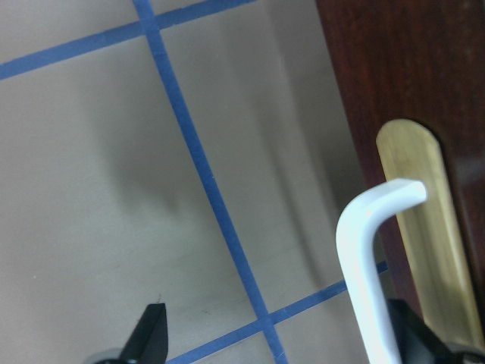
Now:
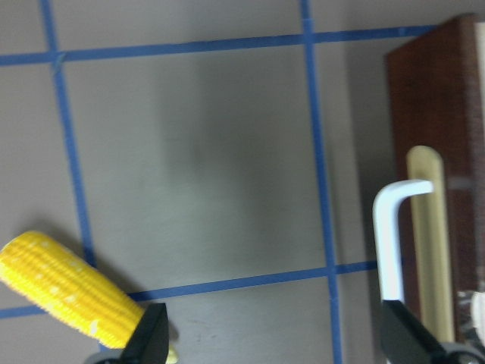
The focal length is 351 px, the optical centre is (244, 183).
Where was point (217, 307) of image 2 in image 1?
out of view
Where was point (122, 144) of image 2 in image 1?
out of view
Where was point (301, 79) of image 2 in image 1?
[156, 83]
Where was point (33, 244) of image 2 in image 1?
out of view
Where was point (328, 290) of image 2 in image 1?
[268, 348]
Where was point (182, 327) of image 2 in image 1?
out of view
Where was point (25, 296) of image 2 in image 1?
out of view
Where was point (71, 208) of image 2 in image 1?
out of view
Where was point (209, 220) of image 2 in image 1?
[79, 306]
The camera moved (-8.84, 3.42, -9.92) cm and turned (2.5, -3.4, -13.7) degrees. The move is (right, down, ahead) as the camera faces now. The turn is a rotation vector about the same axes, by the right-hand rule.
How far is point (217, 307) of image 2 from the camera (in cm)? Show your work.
In image 1: out of view, so can't triangulate
Depth by eye ≈ 36.9 cm
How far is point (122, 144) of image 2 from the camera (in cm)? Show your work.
In image 1: out of view, so can't triangulate
Depth by eye ≈ 34.1 cm
